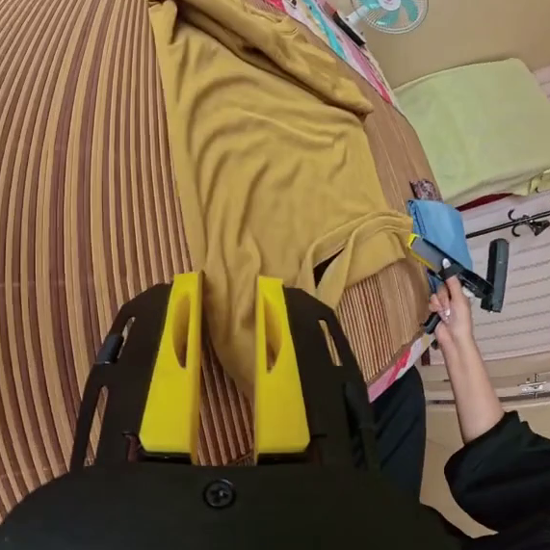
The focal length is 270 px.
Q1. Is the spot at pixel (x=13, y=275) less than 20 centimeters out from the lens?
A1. Yes

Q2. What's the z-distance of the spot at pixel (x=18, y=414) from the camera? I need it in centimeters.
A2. 9.6 centimeters

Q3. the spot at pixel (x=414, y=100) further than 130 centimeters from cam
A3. Yes

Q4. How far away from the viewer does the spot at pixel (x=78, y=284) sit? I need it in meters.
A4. 0.144 meters

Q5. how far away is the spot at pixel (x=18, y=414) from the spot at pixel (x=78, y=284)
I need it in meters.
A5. 0.091 meters

